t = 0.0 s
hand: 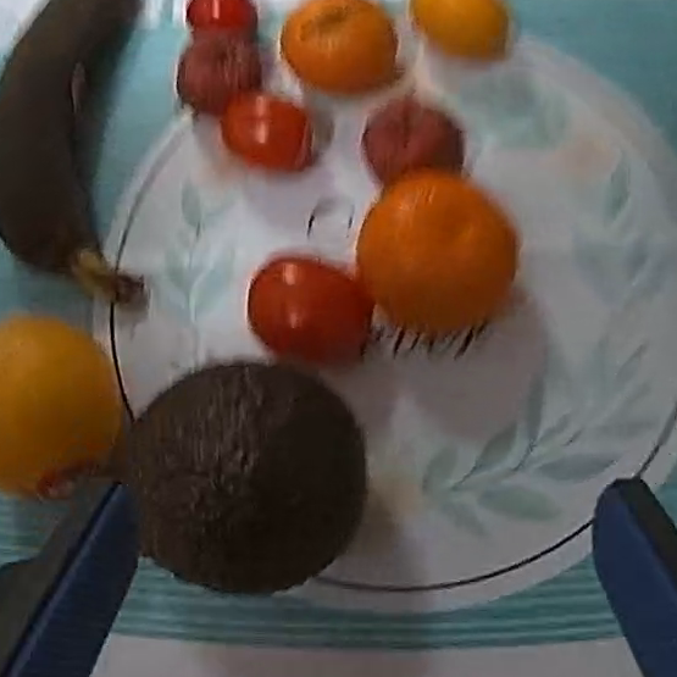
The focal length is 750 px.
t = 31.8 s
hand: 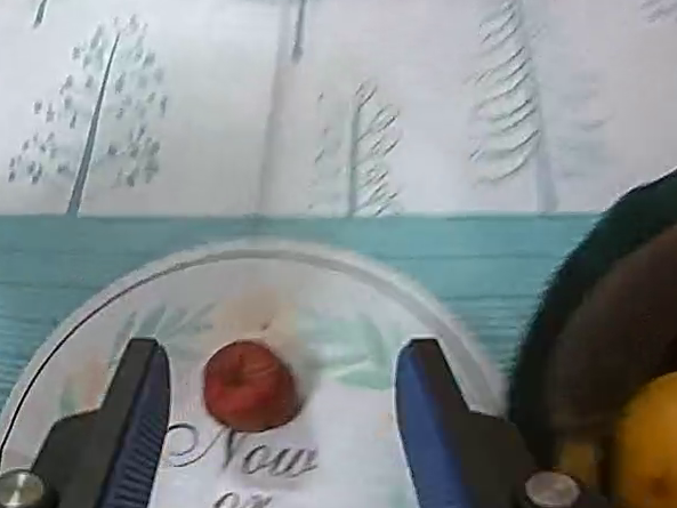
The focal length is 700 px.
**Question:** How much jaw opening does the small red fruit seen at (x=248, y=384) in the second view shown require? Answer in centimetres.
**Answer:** 3.3

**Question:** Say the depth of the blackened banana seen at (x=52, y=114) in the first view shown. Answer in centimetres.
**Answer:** 24.2

